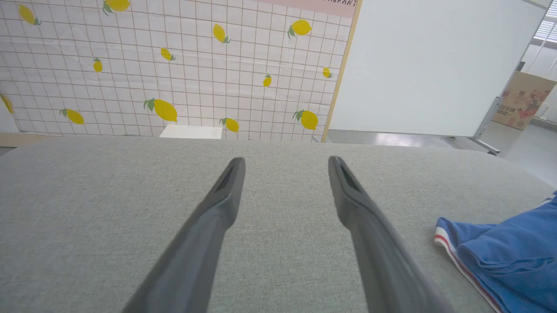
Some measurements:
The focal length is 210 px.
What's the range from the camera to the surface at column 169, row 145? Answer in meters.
0.359 m.

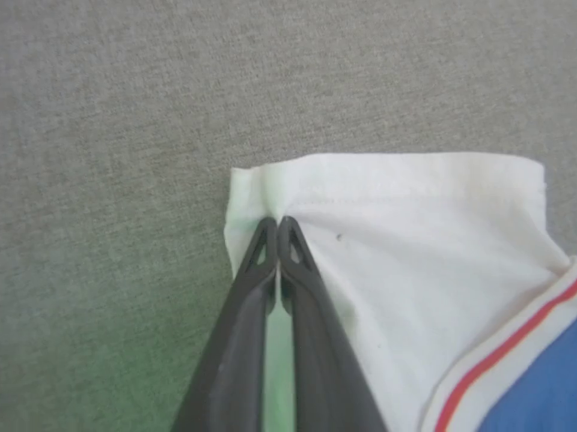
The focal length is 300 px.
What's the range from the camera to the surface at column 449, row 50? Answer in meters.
0.123 m.

